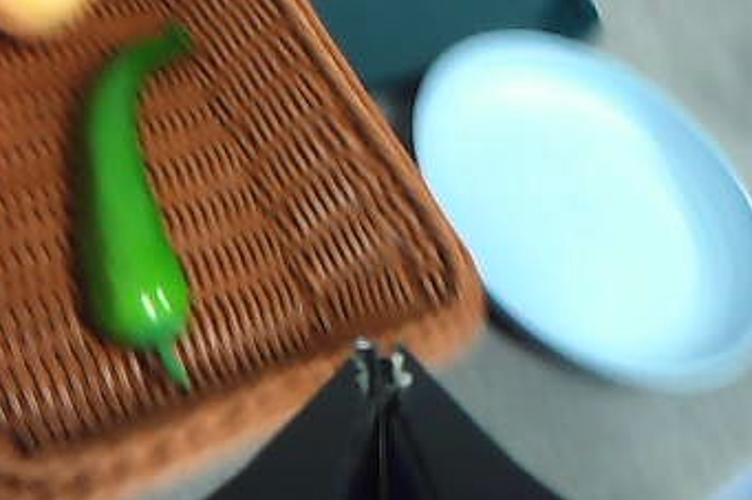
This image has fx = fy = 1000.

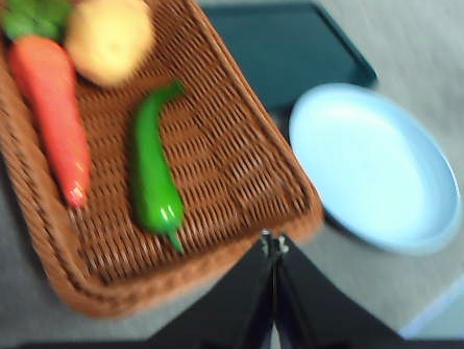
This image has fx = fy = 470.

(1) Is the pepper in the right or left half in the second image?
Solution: Left
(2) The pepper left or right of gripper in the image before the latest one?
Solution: Left
